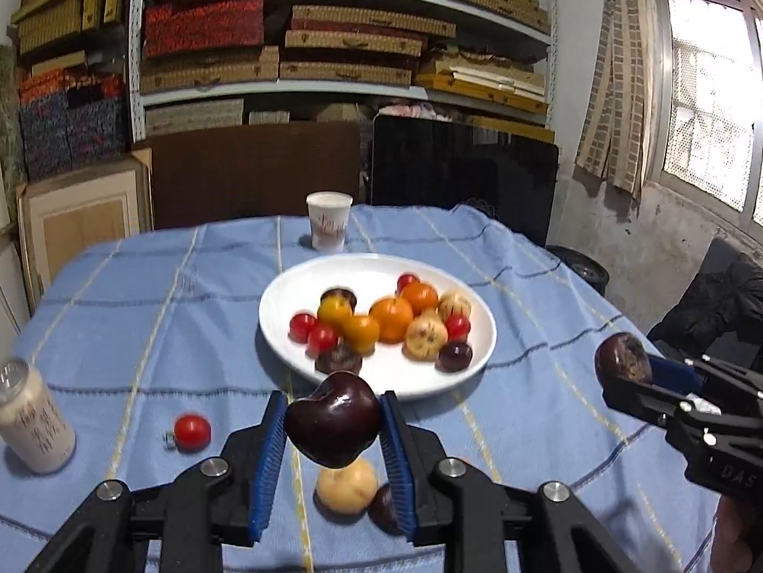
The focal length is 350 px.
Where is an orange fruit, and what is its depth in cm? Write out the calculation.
Pixel: (392, 311)
Endpoints: (384, 297), (402, 339)
Size in the image = √((402 - 384)² + (339 - 297)²) = 46 px
True size ≈ 4.8 cm
Depth = focal length · true size / size in the image = 350 · 4.8 / 46 = 36.5 cm
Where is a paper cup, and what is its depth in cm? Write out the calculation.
Pixel: (329, 208)
Endpoints: (310, 222), (347, 222)
Size in the image = 347 - 310 = 37 px
True size ≈ 5.8 cm
Depth = focal length · true size / size in the image = 350 · 5.8 / 37 = 54.9 cm
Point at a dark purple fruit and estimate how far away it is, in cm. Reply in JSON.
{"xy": [331, 424], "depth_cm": 10.5}
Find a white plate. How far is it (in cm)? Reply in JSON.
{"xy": [370, 275], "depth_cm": 46.5}
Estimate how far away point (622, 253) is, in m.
1.178
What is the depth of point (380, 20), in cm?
105.2
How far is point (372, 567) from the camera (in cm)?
18.6
